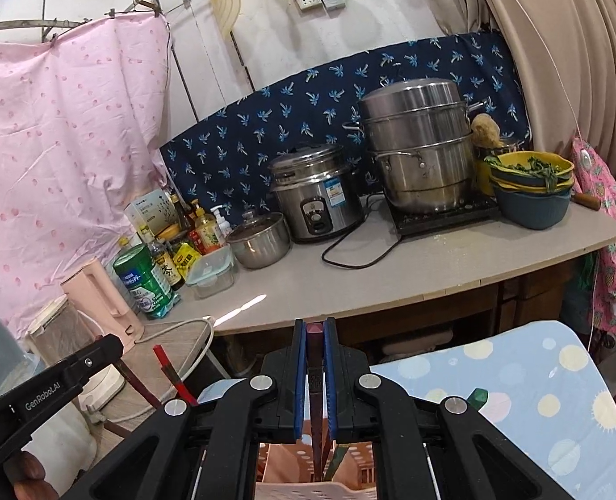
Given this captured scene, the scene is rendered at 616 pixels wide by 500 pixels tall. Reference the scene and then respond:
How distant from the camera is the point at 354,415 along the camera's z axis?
0.206 ft

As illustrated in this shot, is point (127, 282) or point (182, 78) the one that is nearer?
point (127, 282)

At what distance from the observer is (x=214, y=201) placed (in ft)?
3.770

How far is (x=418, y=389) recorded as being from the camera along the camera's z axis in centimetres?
33.1

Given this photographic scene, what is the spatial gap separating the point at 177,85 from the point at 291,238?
892 mm

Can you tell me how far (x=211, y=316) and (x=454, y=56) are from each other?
1.120 meters

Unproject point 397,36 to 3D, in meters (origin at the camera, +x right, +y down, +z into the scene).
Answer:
(0.337, -0.834, 0.797)

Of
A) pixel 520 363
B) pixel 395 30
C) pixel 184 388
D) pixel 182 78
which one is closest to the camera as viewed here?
pixel 184 388

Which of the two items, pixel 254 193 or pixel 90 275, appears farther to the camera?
pixel 254 193

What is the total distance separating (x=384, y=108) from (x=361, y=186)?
0.463 meters

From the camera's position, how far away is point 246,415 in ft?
0.194

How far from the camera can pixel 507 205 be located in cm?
53.5

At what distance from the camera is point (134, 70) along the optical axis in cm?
77.1

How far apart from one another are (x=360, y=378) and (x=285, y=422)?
2.6 centimetres

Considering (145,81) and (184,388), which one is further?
(145,81)

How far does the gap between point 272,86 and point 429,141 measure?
61.3cm

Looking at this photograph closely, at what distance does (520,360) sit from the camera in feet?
0.945

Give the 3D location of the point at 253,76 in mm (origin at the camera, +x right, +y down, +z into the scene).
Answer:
(-222, -704, 946)

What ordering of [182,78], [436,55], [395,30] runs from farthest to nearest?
[182,78]
[395,30]
[436,55]

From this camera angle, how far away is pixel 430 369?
35.4cm

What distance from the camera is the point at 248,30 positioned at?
852 mm

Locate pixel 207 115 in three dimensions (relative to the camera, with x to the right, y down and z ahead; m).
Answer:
(-0.435, -0.583, 1.040)

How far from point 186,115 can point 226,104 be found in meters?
0.201
